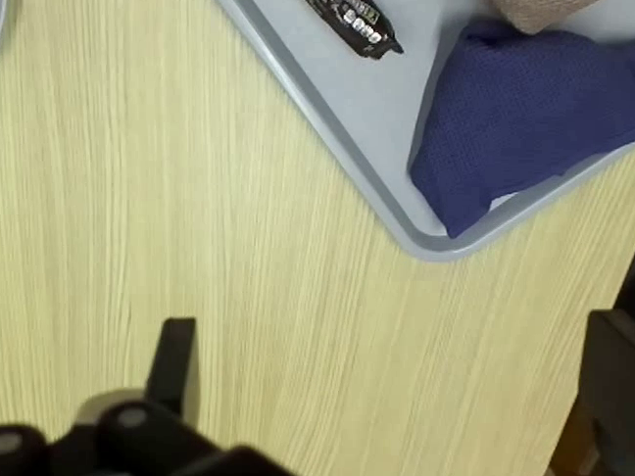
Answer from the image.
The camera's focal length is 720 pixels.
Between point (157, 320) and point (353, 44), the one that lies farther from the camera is point (157, 320).
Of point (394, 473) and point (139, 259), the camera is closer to point (139, 259).
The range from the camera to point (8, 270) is 604 mm.
